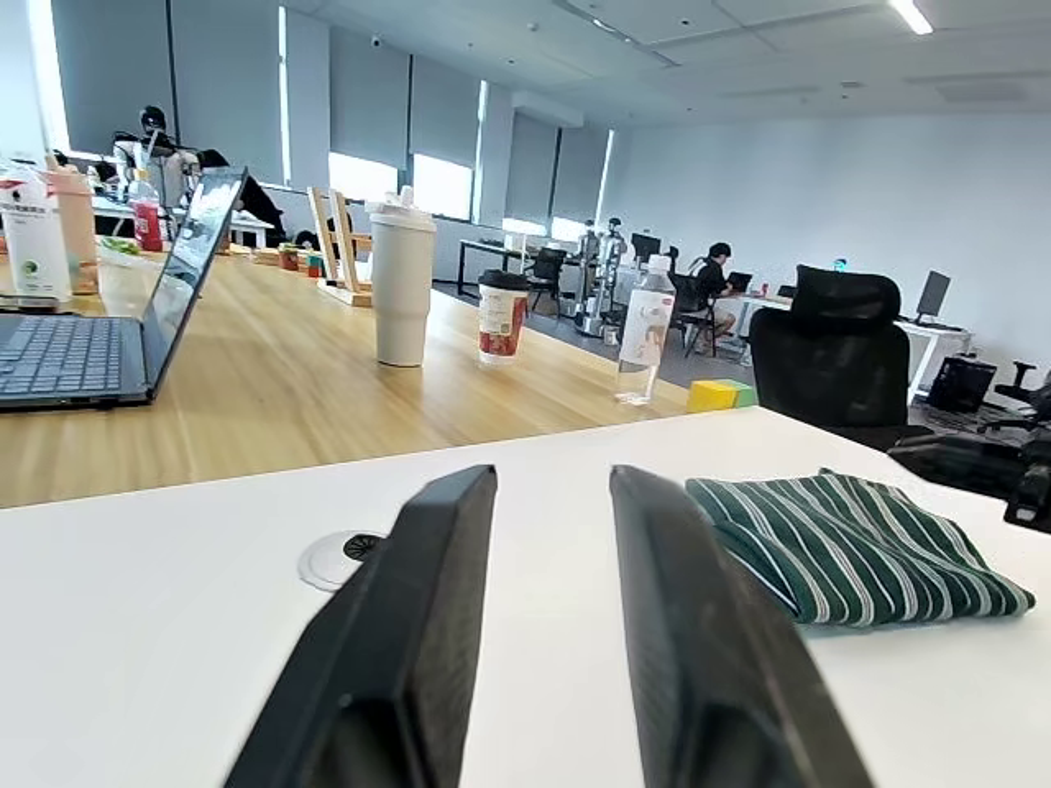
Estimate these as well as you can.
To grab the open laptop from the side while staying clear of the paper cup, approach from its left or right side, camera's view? Left
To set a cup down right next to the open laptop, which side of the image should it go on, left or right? Left
